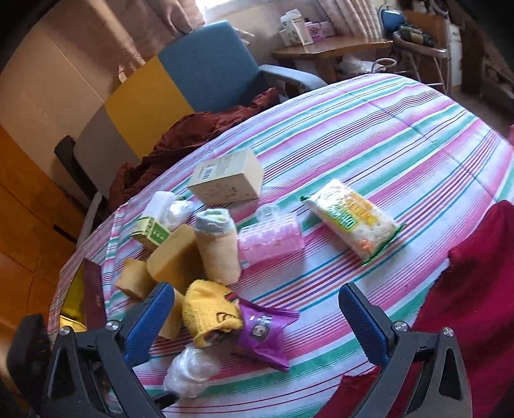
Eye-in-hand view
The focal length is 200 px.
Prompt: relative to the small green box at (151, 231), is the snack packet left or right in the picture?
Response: Right

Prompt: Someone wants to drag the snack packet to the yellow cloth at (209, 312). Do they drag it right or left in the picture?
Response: Left

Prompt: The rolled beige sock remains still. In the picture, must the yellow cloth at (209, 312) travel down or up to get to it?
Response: Up

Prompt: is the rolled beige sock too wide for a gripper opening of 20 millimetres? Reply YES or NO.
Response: YES

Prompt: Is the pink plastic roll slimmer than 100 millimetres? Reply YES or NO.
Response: YES

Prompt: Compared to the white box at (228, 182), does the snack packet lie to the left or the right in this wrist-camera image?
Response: Right

